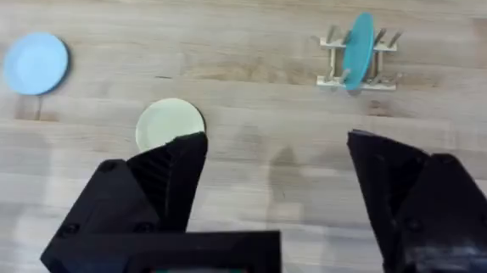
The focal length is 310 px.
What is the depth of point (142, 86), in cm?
53.6
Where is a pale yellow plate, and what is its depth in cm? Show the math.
Position in the image: (170, 119)
Opposite edges: (136, 131), (197, 110)
Apparent size = √((197 − 136)² + (131 − 110)²) = 65 px
True size ≈ 10.8 cm
Distance = focal length × true size / apparent size = 310 × 10.8 / 65 = 51.5 cm
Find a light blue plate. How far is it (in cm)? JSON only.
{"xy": [36, 56], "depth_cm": 55.0}
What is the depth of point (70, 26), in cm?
56.2
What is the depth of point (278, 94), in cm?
52.2
